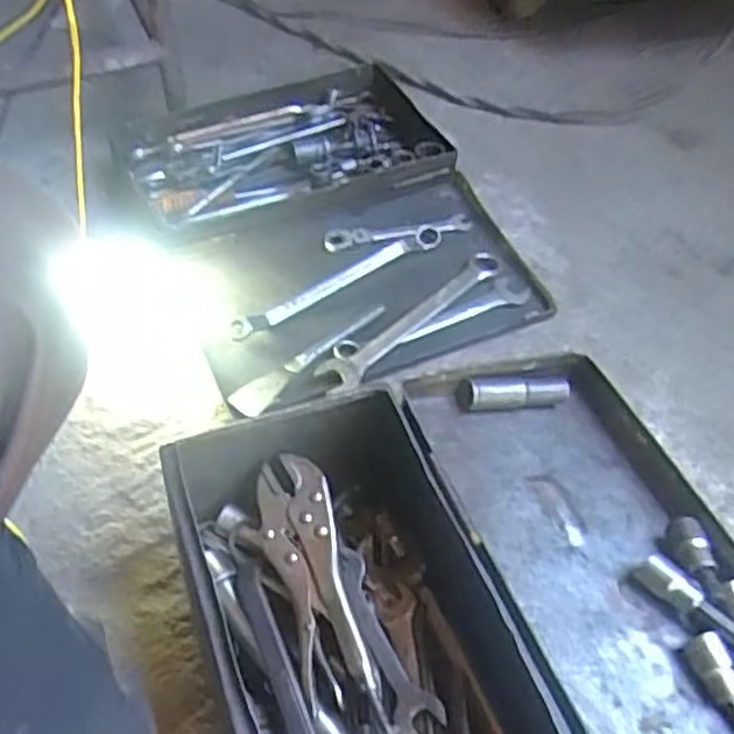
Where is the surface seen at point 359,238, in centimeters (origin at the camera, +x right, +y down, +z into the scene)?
(-1.0, -12.9, 80.7)

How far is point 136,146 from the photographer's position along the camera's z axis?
0.888 m

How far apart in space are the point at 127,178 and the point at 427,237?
13.19 inches

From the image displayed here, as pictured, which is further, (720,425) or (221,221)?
(221,221)

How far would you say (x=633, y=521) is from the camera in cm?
51.7

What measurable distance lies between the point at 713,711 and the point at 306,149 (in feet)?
2.196

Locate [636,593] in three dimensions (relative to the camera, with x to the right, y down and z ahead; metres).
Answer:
(0.162, 0.138, 0.478)

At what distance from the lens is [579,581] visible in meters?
0.476

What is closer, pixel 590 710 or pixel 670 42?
pixel 590 710

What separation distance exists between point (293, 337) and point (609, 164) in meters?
0.427

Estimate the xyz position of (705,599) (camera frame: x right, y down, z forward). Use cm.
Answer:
(19.4, 13.6, 46.0)

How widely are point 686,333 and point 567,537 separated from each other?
0.358 metres

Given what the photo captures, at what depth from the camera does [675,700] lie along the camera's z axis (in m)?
0.437

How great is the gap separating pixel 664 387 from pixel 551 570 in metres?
0.307

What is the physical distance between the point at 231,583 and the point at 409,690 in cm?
13.6

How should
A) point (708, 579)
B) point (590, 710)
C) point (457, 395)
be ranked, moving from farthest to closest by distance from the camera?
point (457, 395) → point (708, 579) → point (590, 710)

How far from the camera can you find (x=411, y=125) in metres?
0.916

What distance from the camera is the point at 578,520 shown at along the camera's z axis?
50.9cm

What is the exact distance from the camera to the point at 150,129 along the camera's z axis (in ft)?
2.931

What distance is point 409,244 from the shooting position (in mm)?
800

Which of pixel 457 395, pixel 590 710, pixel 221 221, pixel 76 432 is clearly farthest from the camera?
pixel 221 221

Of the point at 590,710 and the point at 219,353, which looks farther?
the point at 219,353

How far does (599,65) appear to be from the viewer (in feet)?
3.302
